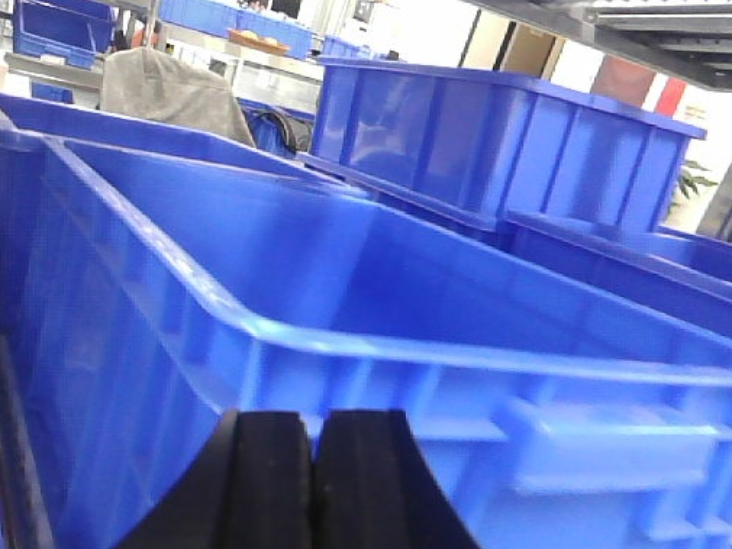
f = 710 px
A ruler laid along the large bright-blue rectangular plastic bin at pixel (471, 145) would read about 51.3 cm.
For the large bright-blue rectangular plastic bin at pixel (471, 145), the width is 16.9 cm.
